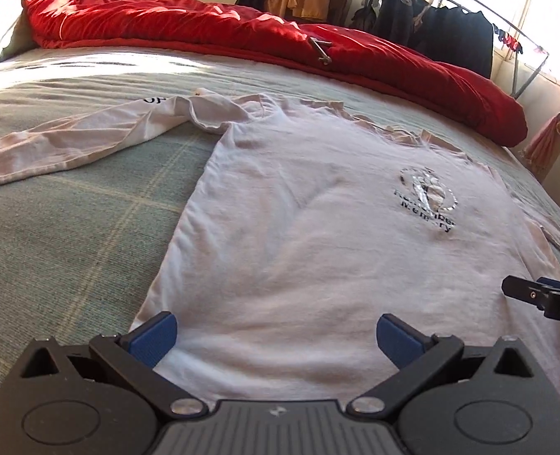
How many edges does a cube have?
A cube has 12 edges.
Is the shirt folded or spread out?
Spread out
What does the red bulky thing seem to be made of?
Shiny fabric
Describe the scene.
A pale shirt with a small dark print lies on a greenish checked cover. Behind it is a bunched-up red quilt, with dark clothes hanging in the background. Black gripper fingers with blue pads reach in from the bottom edge.
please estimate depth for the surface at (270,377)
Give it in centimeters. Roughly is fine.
13
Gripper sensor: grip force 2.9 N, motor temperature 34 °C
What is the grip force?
2.9 N
